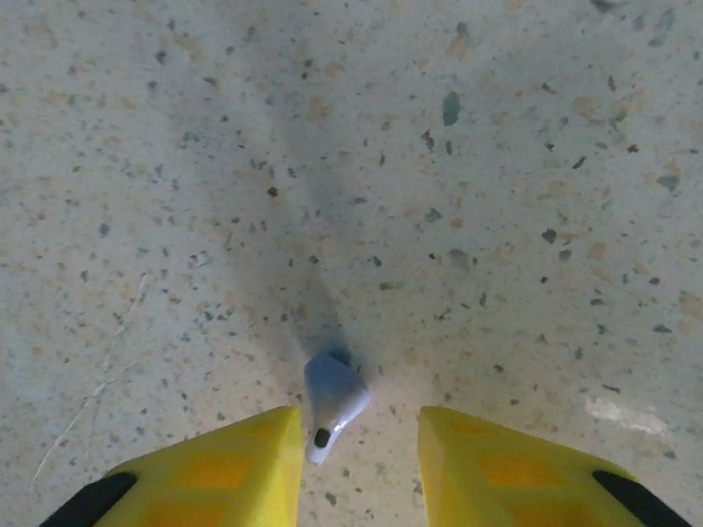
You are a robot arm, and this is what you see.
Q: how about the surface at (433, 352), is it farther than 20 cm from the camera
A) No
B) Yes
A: A) No
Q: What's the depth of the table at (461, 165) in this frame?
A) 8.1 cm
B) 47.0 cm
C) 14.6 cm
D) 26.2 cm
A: A) 8.1 cm
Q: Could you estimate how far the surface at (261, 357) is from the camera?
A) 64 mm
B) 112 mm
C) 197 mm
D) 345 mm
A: B) 112 mm
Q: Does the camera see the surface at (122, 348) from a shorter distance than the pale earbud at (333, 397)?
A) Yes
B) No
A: B) No
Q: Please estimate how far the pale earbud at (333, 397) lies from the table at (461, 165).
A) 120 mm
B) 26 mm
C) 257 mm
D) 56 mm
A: D) 56 mm
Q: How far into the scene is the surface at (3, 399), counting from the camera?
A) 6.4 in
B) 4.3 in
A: A) 6.4 in
